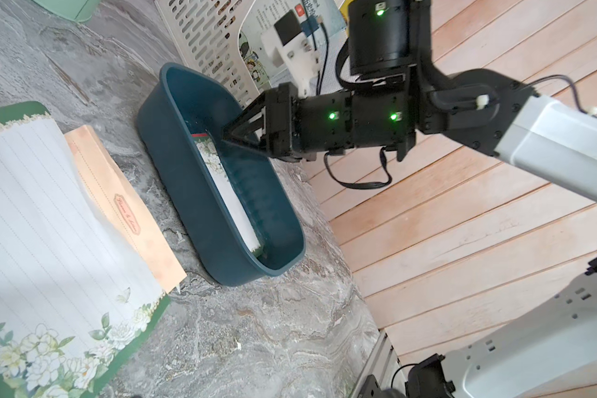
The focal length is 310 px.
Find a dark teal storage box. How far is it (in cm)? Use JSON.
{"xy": [190, 105], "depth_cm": 39.9}
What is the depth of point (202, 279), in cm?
32.2
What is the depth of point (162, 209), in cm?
32.0
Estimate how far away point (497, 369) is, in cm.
35.6
